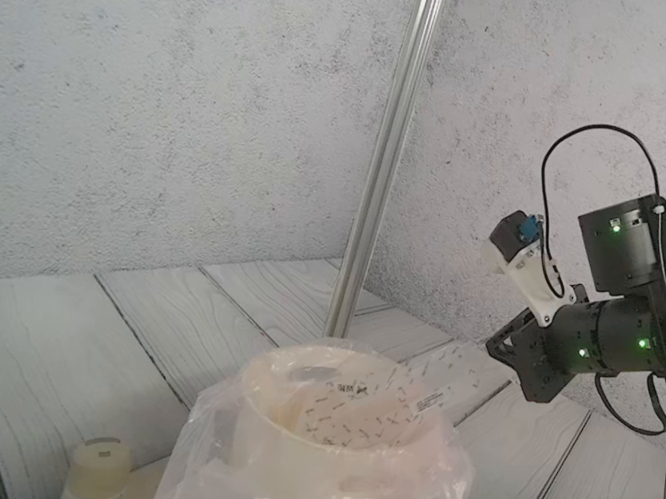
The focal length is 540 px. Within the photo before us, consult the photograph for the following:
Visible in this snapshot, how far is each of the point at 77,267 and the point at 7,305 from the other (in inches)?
2.51

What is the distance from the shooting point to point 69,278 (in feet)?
2.197

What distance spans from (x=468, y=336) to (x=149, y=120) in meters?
0.508

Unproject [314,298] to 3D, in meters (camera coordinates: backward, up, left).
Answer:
(-0.956, -0.078, 0.018)

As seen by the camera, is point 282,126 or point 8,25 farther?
point 282,126

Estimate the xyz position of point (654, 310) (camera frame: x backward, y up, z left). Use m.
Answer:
(-0.329, -0.041, -0.222)

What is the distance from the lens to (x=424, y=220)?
0.900 meters

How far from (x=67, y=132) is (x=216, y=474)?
0.338m

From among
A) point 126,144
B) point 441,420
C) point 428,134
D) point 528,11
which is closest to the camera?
point 441,420

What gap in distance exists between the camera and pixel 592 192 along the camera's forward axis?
71.1 centimetres

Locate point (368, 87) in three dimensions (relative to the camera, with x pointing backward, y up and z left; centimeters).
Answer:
(-87.4, 23.7, -6.2)

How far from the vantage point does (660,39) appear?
2.085 feet

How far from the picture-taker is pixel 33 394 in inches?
26.85

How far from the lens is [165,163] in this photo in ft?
2.290

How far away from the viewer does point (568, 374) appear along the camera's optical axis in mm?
414

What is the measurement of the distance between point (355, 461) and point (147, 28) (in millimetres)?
447

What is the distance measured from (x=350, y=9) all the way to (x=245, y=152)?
24.0cm

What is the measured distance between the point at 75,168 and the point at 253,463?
0.330m

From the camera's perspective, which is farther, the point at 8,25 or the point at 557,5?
the point at 557,5

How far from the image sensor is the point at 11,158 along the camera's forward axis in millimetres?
598

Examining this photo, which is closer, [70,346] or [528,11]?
[70,346]

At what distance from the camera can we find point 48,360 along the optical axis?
682 millimetres

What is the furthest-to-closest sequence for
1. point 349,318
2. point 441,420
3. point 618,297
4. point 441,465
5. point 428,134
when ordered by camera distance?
point 349,318, point 428,134, point 441,420, point 441,465, point 618,297
